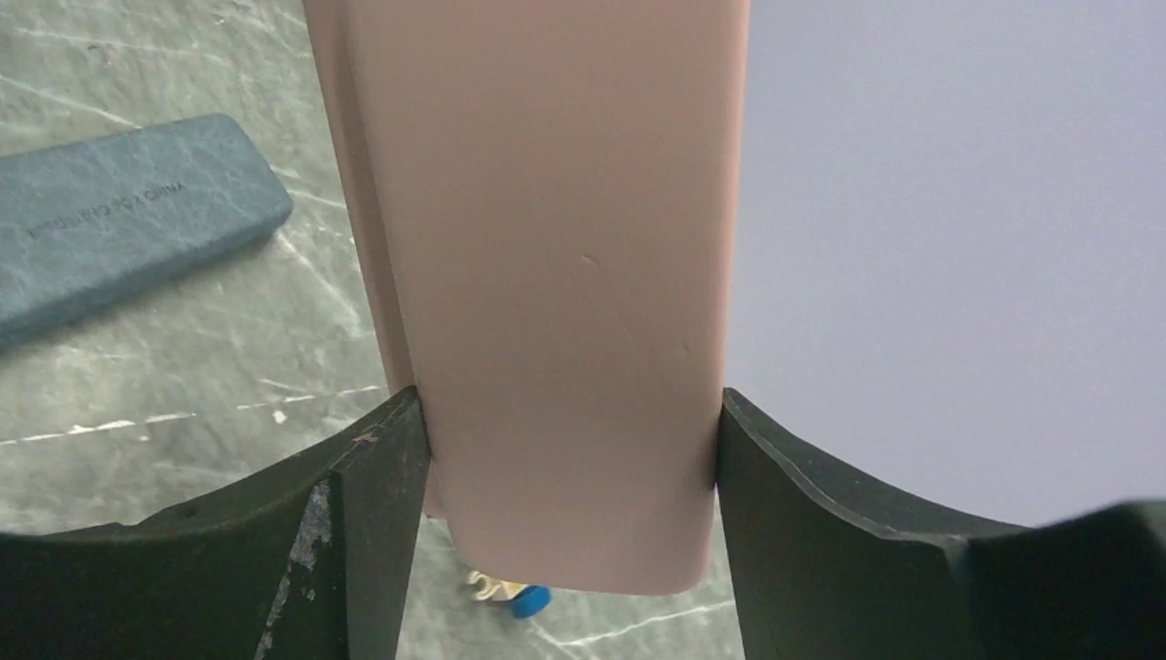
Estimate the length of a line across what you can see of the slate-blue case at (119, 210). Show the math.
Actual span ≈ 7.2 cm
Endpoints: (91, 140), (150, 286)
Span in pixels = √((150 − 91)² + (286 − 140)²) = 157 px
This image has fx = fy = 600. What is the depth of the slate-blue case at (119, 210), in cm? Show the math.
Depth = focal length × actual span / span in pixels = 600 × 7.2 / 157 = 27.5 cm
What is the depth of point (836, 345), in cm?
57.3
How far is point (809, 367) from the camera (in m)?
0.592
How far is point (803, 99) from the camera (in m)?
0.581
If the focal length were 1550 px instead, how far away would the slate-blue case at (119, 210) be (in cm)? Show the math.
Depth = focal length × actual span / span in pixels = 1550 × 7.2 / 157 = 71.1 cm
